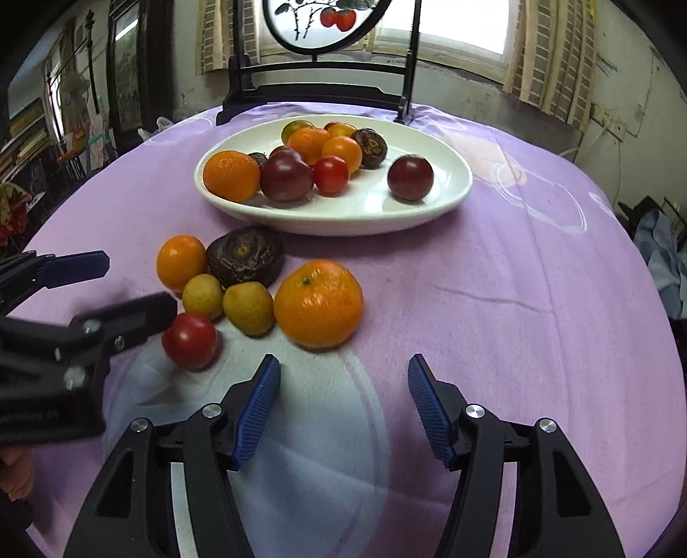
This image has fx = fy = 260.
Say which is nearer to the lens: the point at [389, 370] or the point at [363, 207].
point at [389, 370]
Which is the more distant of the point at [199, 296] and the point at [163, 309]?
point at [199, 296]
nearer the camera? the point at [139, 376] or the point at [438, 226]
point at [139, 376]
Along the viewing direction, how far away is the point at [452, 213] in cm? Digits only.
21.0
